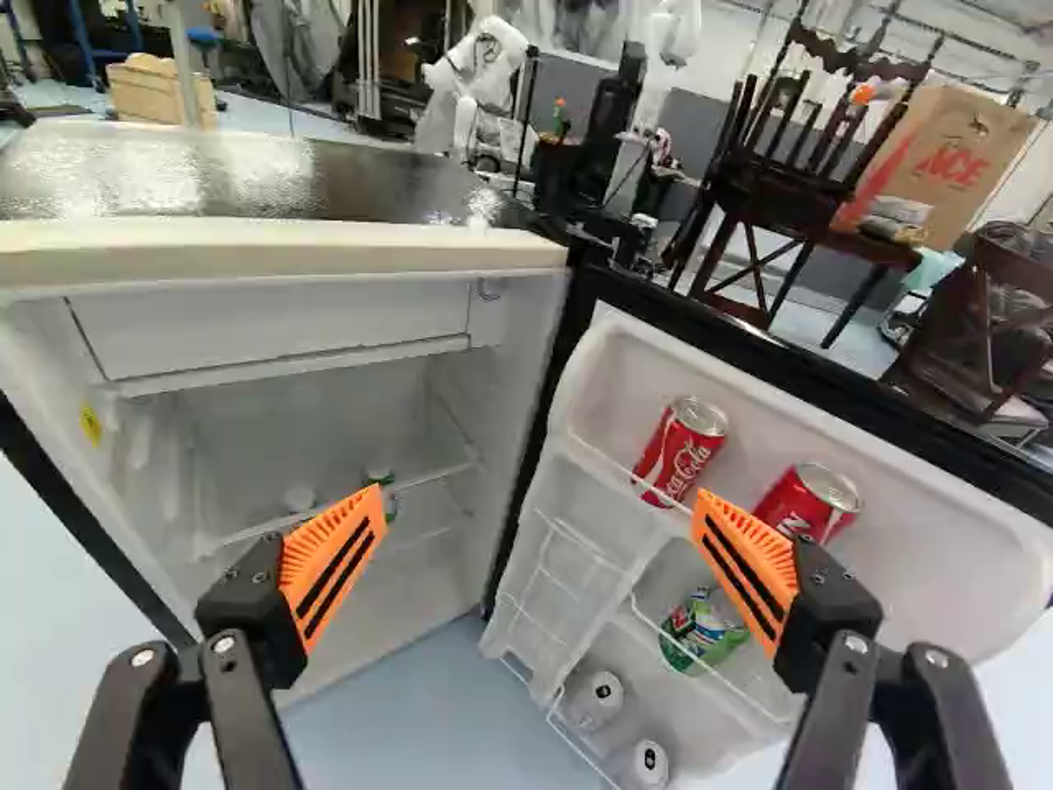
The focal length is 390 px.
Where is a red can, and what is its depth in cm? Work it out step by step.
Pixel: (688, 435)
Opposite edges: (655, 488), (708, 405)
Size in the image = √((708 − 655)² + (488 − 405)²) = 98 px
Actual size ≈ 9.2 cm
Depth = focal length × actual size / size in the image = 390 × 9.2 / 98 = 36.6 cm
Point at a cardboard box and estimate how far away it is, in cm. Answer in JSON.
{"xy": [956, 140], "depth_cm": 169.0}
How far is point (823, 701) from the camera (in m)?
0.089
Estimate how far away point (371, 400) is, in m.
0.765
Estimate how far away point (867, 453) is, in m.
0.308
